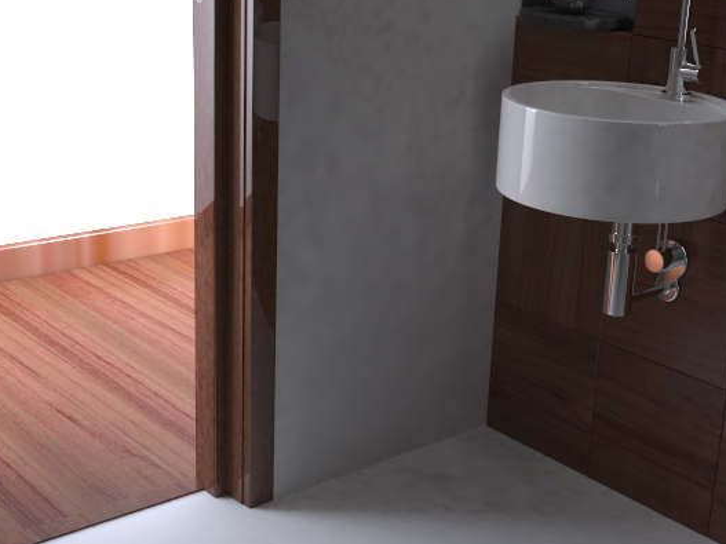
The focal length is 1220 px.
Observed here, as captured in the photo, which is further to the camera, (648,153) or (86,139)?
(86,139)

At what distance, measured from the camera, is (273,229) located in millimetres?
2314

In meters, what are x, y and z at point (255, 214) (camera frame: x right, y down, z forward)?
(-0.20, -0.11, 2.28)

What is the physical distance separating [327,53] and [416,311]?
2.05 ft

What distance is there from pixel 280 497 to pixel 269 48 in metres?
0.92

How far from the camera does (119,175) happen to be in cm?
388

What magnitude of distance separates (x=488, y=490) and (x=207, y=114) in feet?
3.20

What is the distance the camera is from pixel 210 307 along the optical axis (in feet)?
7.83

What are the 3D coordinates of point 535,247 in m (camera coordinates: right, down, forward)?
(0.37, -0.05, 2.64)

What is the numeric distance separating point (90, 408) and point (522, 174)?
4.32 ft

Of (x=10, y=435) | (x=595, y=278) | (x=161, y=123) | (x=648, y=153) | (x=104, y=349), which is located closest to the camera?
(x=648, y=153)

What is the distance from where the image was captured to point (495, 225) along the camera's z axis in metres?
2.70

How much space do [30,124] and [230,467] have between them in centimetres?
160

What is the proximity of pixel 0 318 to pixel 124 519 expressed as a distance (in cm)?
119

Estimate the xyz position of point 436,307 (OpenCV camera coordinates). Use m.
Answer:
(0.16, 0.08, 2.65)

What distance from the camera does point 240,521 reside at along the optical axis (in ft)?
7.93

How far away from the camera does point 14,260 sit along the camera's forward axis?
12.2ft

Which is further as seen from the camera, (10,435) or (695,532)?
(10,435)

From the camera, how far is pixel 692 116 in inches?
85.3

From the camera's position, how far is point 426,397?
2709 mm

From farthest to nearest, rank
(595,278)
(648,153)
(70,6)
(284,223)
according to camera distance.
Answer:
(70,6), (595,278), (284,223), (648,153)

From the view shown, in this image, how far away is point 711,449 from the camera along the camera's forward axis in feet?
7.74

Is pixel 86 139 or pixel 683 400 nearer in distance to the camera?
pixel 683 400
